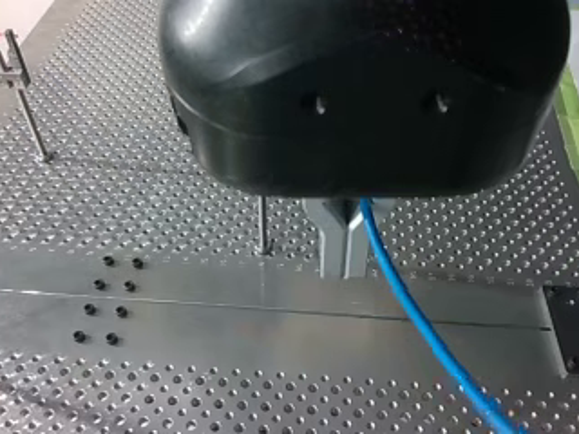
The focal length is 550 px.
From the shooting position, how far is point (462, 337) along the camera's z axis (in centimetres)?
52.4

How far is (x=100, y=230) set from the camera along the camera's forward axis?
1.993 ft

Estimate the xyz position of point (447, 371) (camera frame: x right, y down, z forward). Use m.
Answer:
(0.145, 0.142, 0.498)

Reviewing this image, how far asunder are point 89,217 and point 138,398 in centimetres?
23.2

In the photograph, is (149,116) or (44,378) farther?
(149,116)

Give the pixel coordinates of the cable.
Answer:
[418, 326]

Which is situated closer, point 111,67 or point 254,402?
point 254,402

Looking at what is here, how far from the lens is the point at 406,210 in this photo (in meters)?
0.636

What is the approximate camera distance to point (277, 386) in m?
0.487

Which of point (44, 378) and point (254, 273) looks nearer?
point (44, 378)

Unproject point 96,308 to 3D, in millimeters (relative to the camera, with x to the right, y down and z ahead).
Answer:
(-187, 89, 537)

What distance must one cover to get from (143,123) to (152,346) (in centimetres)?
33.9

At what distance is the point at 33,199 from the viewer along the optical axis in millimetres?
637

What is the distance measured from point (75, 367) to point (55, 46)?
1.870 feet

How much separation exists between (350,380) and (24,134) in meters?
0.518

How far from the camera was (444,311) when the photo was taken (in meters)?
0.543

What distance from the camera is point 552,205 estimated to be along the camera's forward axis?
64.7 centimetres

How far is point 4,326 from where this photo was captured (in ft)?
1.713
